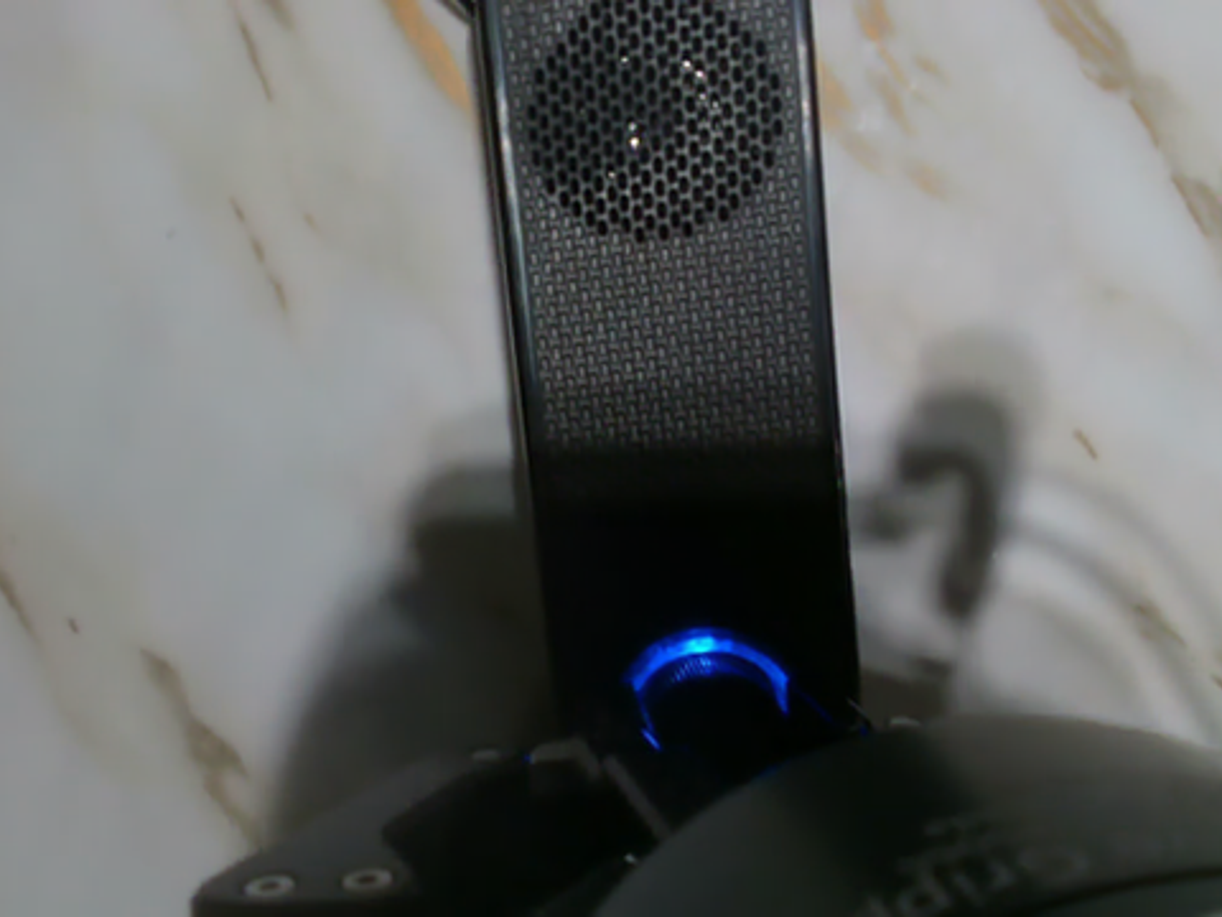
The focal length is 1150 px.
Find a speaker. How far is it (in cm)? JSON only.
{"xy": [650, 100], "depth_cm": 21.1}
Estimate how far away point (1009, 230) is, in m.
0.262
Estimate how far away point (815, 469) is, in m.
0.215
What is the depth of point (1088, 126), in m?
0.259
